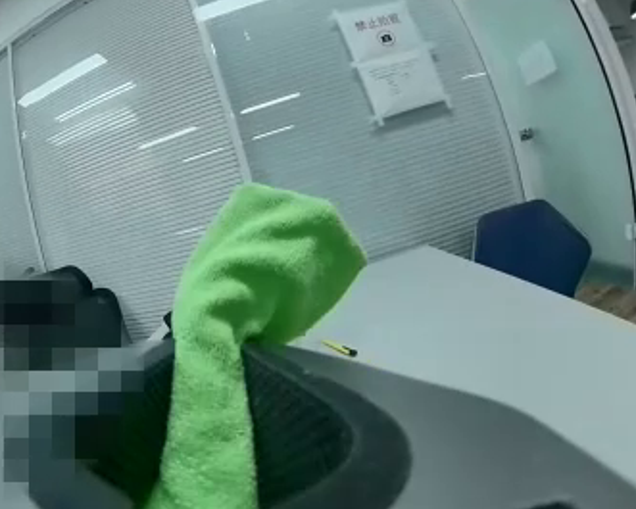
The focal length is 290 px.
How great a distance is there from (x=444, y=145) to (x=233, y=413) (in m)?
1.254

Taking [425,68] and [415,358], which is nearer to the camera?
[415,358]

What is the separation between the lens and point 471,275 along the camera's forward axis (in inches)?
30.63

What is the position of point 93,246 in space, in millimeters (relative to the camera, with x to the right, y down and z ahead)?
(-962, 0, 1011)

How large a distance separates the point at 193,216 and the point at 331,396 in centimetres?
110.2

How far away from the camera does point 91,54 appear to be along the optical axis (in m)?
0.834

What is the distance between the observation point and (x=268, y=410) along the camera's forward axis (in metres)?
0.091

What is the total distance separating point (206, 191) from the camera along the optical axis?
3.394ft

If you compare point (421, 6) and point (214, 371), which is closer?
point (214, 371)

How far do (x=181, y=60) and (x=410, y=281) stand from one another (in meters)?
1.165

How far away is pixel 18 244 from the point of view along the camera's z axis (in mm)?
946

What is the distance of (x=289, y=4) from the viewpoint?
0.939m

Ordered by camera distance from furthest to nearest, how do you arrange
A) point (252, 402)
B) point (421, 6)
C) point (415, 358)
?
point (421, 6)
point (415, 358)
point (252, 402)

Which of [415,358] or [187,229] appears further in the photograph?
[187,229]

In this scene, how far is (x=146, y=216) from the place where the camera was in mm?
1020

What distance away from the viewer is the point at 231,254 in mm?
108

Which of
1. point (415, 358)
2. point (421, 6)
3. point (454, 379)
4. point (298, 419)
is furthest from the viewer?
point (421, 6)

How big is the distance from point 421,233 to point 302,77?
753 millimetres

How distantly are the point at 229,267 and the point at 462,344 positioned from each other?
0.526 meters

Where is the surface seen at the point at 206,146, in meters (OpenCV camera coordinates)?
(-0.413, -0.414, 1.003)

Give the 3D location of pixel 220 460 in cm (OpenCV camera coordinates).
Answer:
(-2.9, 7.6, 9.3)

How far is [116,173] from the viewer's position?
38.07 inches

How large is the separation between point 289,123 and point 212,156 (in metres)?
0.325
